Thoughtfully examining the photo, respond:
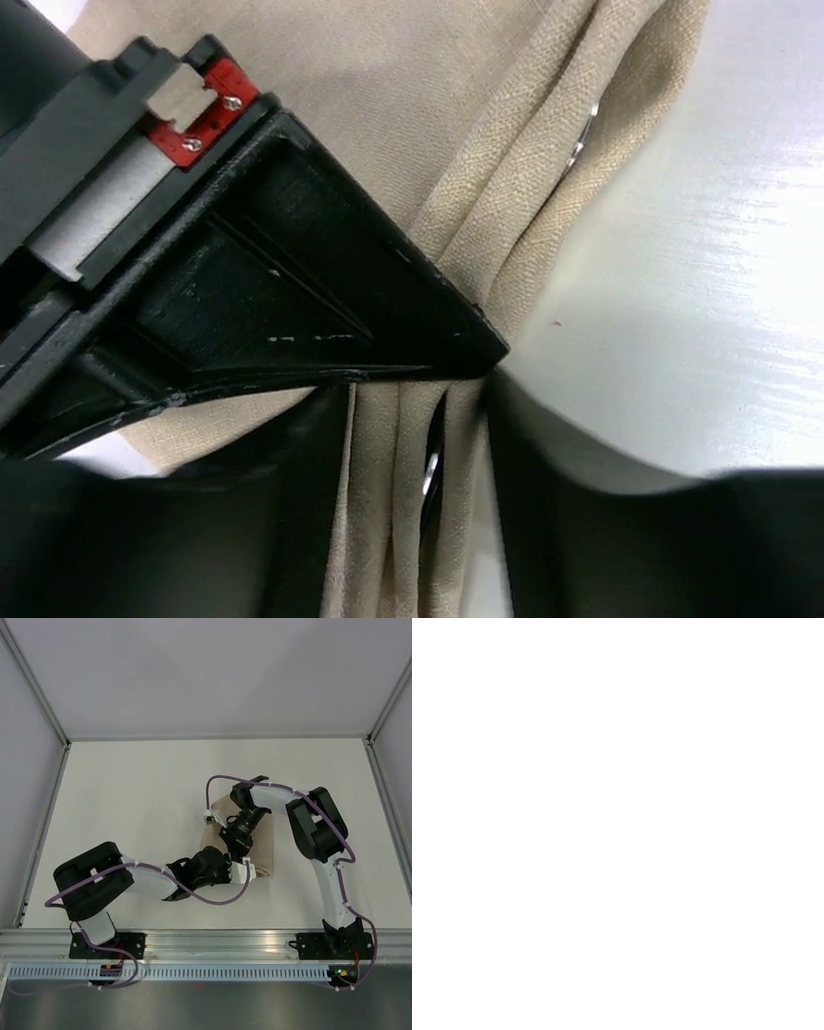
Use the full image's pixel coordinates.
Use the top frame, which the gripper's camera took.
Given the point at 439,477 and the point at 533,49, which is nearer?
the point at 533,49

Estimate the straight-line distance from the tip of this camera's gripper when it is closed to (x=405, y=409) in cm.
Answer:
1.1

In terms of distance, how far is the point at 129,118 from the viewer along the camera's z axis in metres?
0.080

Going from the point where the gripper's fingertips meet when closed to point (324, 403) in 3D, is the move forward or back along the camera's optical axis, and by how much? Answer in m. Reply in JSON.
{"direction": "back", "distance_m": 0.036}

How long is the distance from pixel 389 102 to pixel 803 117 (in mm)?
118

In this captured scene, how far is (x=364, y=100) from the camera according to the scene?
17.7cm

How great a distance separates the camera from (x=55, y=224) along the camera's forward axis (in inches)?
3.33

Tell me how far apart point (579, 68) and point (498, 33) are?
1.57 inches

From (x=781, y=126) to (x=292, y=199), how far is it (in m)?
0.115

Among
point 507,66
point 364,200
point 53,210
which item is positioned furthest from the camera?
point 507,66

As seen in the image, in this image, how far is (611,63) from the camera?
12.5 cm

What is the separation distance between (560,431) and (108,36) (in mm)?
294

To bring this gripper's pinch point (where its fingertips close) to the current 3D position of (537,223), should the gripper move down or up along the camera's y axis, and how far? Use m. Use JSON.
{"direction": "up", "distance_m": 0.043}

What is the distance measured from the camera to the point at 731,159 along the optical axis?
0.407 feet

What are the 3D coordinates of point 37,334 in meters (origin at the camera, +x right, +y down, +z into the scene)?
(-0.068, 0.004, 0.088)

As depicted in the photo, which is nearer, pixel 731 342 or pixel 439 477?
pixel 731 342

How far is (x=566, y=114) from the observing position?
0.419 ft

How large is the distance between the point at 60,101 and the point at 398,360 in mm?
82

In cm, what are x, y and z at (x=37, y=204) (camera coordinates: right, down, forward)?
(-6.1, -1.7, 8.0)

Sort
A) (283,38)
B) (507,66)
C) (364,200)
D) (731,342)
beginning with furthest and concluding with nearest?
(283,38) → (507,66) → (731,342) → (364,200)

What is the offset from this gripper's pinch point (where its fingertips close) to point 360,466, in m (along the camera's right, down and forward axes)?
(-0.016, 0.030, 0.007)

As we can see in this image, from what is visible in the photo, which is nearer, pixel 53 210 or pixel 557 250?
pixel 53 210

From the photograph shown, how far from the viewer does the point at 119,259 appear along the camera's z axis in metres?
0.089

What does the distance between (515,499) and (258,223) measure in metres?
0.076

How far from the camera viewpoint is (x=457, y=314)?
0.404 feet

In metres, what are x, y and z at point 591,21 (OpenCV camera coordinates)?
(0.044, -0.074, 0.127)

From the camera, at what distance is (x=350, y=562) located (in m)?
0.161
